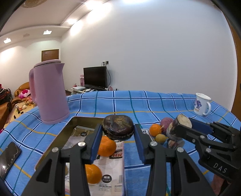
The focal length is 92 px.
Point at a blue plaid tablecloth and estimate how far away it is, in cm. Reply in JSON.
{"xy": [150, 105], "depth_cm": 40.6}
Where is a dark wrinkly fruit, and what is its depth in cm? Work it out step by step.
Pixel: (117, 127)
Endpoints: (102, 127), (134, 128)
Size in pixels = sqrt((134 - 102)^2 + (128 - 127)^2) = 32 px
Physical size: about 3.9 cm
Depth = focal length * physical size / size in pixels = 92 * 3.9 / 32 = 11.2 cm
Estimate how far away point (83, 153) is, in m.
0.069
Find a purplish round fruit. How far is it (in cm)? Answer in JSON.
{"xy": [165, 122], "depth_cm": 23.3}
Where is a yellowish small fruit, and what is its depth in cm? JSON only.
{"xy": [160, 138], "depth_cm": 20.4}
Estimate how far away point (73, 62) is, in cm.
256.1
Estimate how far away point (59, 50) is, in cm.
307.6
